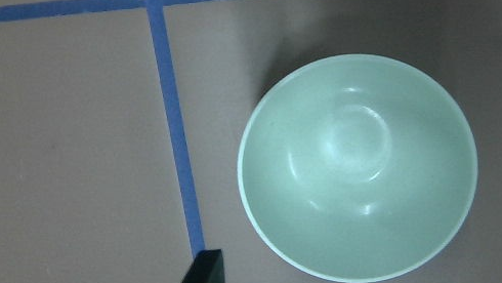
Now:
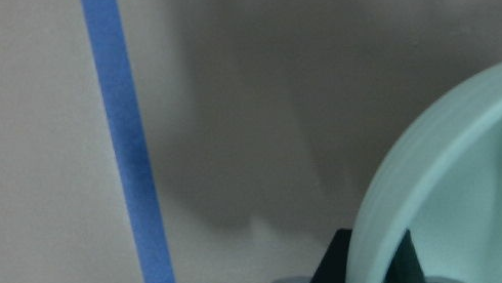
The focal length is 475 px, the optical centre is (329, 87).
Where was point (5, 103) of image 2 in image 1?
[118, 91]
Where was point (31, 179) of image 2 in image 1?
[127, 127]
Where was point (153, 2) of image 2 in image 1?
[185, 47]
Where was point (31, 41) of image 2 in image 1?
[130, 63]
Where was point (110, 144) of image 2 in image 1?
[163, 112]
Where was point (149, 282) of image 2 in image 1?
[179, 182]
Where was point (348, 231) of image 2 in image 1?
on the gripper
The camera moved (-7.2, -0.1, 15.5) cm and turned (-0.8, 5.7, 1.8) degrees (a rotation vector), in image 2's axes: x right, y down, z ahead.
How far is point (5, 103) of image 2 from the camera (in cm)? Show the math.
Same point in image 1: (118, 91)
Lens distortion: small
Corrected for the turn = (118, 91) rotated by (0.8, -5.7, -1.8) degrees = (59, 92)
Parallax in x = 59 - 5 = 54 px
Pixels from centre = 59 - 329 = -270 px
Depth = (focal length * move right - pixels from centre * move ahead) / parallax = (475 * (-7.2) - (-270) * 15.5) / 54 = (-3420 - (-4185)) / 54 = 765 / 54 = 14.2 cm
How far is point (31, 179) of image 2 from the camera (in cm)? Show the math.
Same point in image 1: (127, 127)
Lens distortion: small
Corrected for the turn = (127, 127) rotated by (0.8, -5.7, -1.8) degrees = (70, 130)
Parallax in y = 130 - 179 = -49 px
Pixels from centre = 130 - 87 = 43 px
Depth = (focal length * move down - pixels from centre * move ahead) / parallax = (475 * (-0.1) - 43 * 15.5) / (-49) = (-47.5 - 666.5) / (-49) = -714 / (-49) = 14.6 cm
